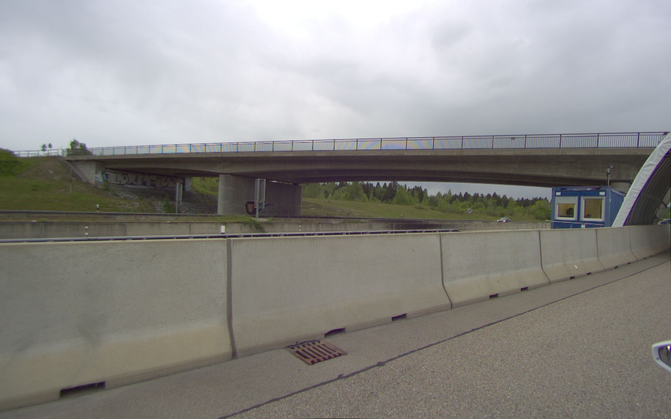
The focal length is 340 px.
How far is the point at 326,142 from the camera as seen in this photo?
35.9m

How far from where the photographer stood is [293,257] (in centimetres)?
405

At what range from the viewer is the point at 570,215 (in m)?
20.5

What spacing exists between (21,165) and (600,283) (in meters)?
66.2

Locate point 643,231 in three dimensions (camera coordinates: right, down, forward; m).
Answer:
(12.10, 0.73, 13.65)

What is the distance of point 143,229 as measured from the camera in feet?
63.7

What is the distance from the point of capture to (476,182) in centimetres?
4210

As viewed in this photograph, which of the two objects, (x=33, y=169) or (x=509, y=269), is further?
(x=33, y=169)

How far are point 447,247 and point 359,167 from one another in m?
31.2

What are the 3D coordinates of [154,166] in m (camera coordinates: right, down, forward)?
(-26.02, -6.18, 48.92)

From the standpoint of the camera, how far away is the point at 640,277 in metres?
8.40

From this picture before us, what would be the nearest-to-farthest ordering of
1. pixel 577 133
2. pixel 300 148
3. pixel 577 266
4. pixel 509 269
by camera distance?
pixel 509 269 < pixel 577 266 < pixel 577 133 < pixel 300 148

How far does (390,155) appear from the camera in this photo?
3317cm

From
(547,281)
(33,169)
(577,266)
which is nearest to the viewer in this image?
(547,281)

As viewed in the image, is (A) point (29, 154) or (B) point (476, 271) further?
(A) point (29, 154)

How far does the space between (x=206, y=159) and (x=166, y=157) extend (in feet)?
19.2

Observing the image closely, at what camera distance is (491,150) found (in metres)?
29.7

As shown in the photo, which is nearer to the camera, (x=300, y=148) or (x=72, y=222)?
(x=72, y=222)

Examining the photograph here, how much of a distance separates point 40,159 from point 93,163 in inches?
310

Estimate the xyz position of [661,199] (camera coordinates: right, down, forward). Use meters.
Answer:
(18.78, -0.69, 19.98)

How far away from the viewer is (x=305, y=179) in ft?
166

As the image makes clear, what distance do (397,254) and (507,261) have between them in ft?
10.1

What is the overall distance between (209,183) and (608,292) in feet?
265
